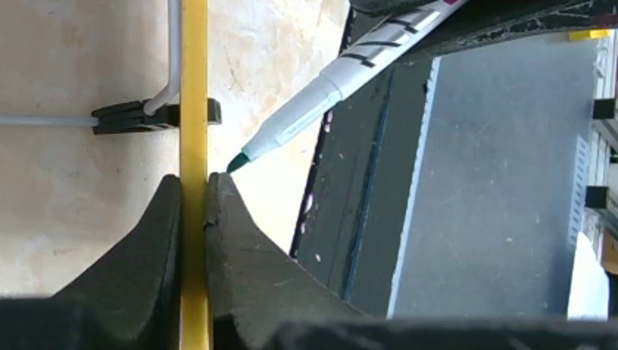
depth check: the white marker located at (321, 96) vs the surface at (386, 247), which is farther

the surface at (386, 247)

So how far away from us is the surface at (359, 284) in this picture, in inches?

19.8 in

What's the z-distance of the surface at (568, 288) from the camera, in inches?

33.0 in

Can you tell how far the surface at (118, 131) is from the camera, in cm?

32.9 cm

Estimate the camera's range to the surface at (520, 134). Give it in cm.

73.9 cm

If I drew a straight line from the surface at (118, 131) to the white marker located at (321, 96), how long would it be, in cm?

19.3 cm

